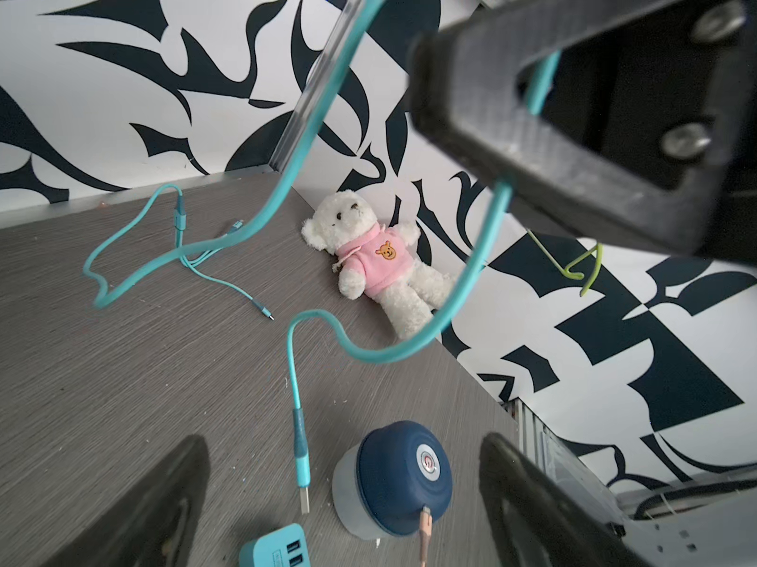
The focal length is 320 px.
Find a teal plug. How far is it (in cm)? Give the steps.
Location: (280, 549)
Edges: (244, 545), (306, 545)
Span in pixels = 306 - 244 = 62 px
Actual span ≈ 5.3 cm
Distance from the camera = focal length · actual span / span in pixels = 320 · 5.3 / 62 = 27.4 cm
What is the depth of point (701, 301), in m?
0.516
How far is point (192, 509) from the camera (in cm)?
8.8
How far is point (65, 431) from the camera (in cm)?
25.9
